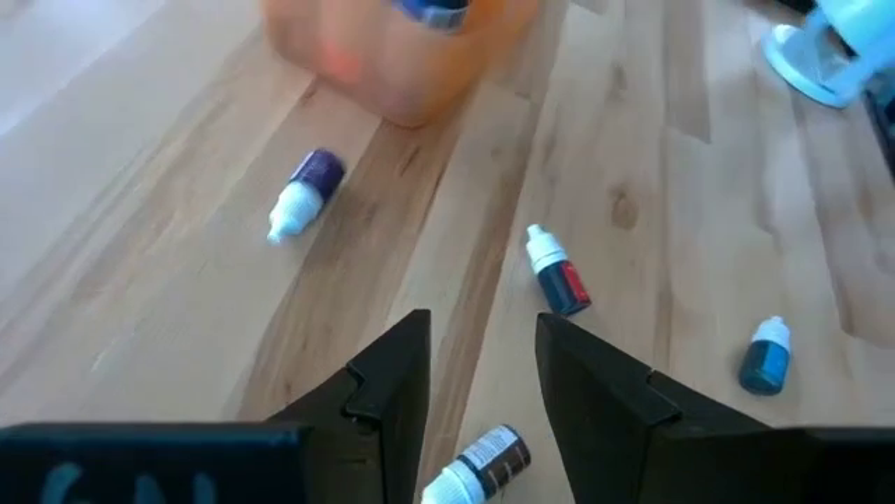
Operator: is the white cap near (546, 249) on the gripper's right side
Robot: Yes
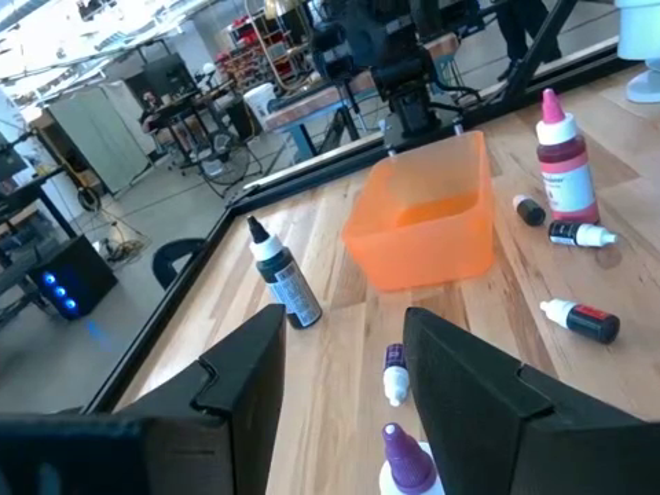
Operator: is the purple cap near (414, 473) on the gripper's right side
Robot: Yes
